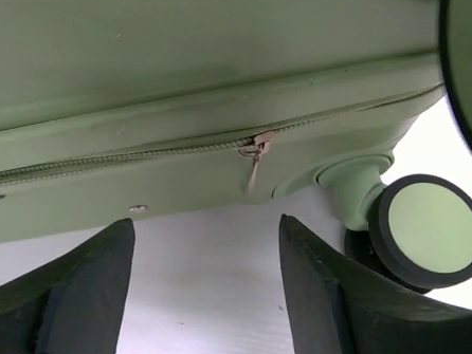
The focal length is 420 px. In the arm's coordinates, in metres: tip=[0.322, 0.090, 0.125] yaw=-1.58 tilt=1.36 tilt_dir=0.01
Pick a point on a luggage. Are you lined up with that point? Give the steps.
Luggage: at (40, 134)
Where the gripper would land if it went straight down: (226, 289)
Offset right in the image ≈ -0.048 m
Offset up in the image ≈ 0.020 m
Image right, in the arm's axes = (cos(yaw), sin(yaw)) = (cos(-1.58), sin(-1.58)) = (-0.009, -1.000)
Image up, in the arm's axes = (-sin(yaw), cos(yaw)) = (1.000, -0.009)
Move = offset right × image right + offset up × image up = -0.048 × (-0.009, -1.000) + 0.020 × (1.000, -0.009) = (0.020, 0.048) m
New position = tip + move = (0.322, 0.090) + (0.020, 0.048) = (0.342, 0.138) m
Distance to move = √(0.020² + 0.048²) = 0.052 m
Lined up (within 0.02 m)? 0.052 ≥ 0.02, so no
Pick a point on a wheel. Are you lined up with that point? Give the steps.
Wheel: at (428, 229)
Where the gripper would land if it went straight down: (226, 289)
Offset right in the image ≈ 0.104 m
Offset up in the image ≈ 0.019 m
Image right, in the arm's axes = (cos(yaw), sin(yaw)) = (cos(-1.58), sin(-1.58)) = (-0.009, -1.000)
Image up, in the arm's axes = (-sin(yaw), cos(yaw)) = (1.000, -0.009)
Move = offset right × image right + offset up × image up = 0.104 × (-0.009, -1.000) + 0.019 × (1.000, -0.009) = (0.018, -0.104) m
New position = tip + move = (0.322, 0.090) + (0.018, -0.104) = (0.340, -0.014) m
Distance to move = √(0.018² + (-0.104)²) = 0.106 m
Lined up (within 0.02 m)? 0.106 ≥ 0.02, so no
